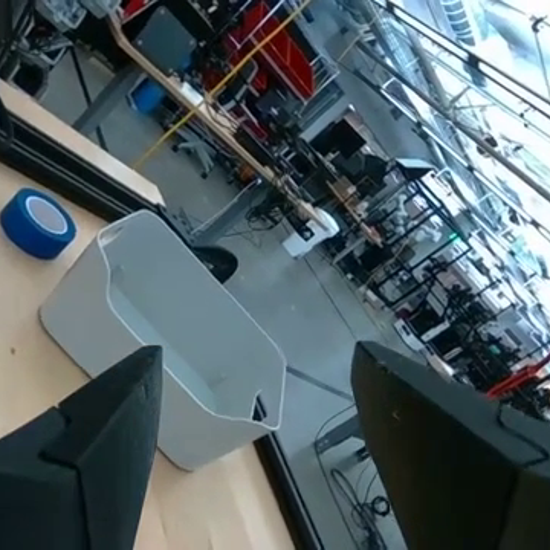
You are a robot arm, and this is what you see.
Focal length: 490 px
- Left or right: which direction should I push the blue roll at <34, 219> to widen its gap from the photo's centre line?
= left
- If a printed copy of the photo were rotated by 180 degrees once, where would the blue roll be, left or right?
= right
- Which image half, right or left, should the arm drop a lid in so it is on the other side from the part of the white bin at <136, 297>?
= right
- Within the frame, could more equal-width items be lined up side by side to the left of the white bin at <136, 297> than to its right?
= no
